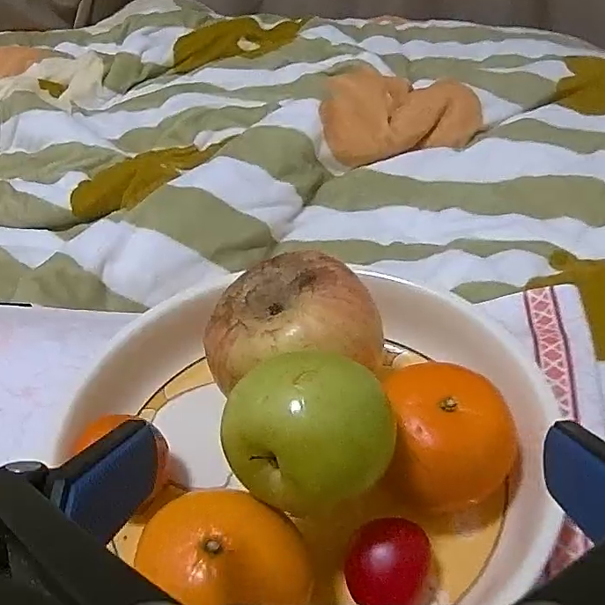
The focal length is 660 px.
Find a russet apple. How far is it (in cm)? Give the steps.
Position in the image: (293, 318)
Edge pixels: (205, 329), (377, 305)
Apparent size = √((377 - 205)² + (329 - 305)²) = 174 px
True size ≈ 6.7 cm
Distance from the camera = focal length · true size / apparent size = 660 · 6.7 / 174 = 25.4 cm
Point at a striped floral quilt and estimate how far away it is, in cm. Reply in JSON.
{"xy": [249, 146], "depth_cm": 74.2}
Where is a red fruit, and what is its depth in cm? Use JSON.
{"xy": [387, 562], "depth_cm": 20.1}
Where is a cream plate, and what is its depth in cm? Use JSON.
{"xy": [121, 362], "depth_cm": 27.6}
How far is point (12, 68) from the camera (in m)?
1.02
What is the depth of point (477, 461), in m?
0.22
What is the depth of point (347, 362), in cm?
20.3
